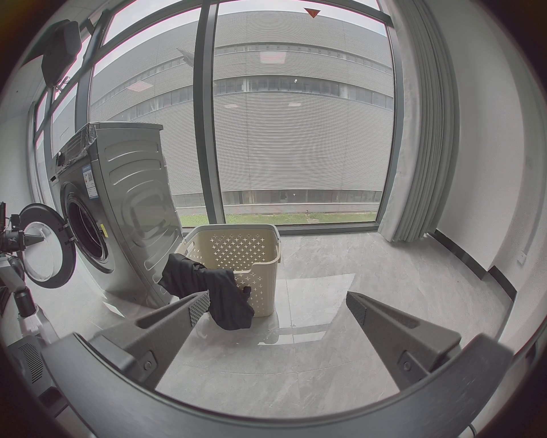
Query: More than 33 inches between the camera and the point at x=313, y=171?
Result: yes
Query: I want to know how far the point at x=238, y=207 is from the camera.
Result: 47.2 inches
Query: Depth to the point at x=224, y=303, please.
Result: 17.4 inches
Query: Estimate depth: the point at x=297, y=200.
Result: 47.1 inches
Query: Estimate the camera's range to the point at x=299, y=311.
Result: 24.4 inches
Query: Checking: how far is the point at x=394, y=212 from my camera right now?
Result: 38.2 inches
Query: Give me the depth of the point at x=404, y=247.
Result: 39.0 inches
Query: Give an estimate of the distance between the point at x=394, y=212 and the point at x=297, y=200.
Result: 31.6 inches
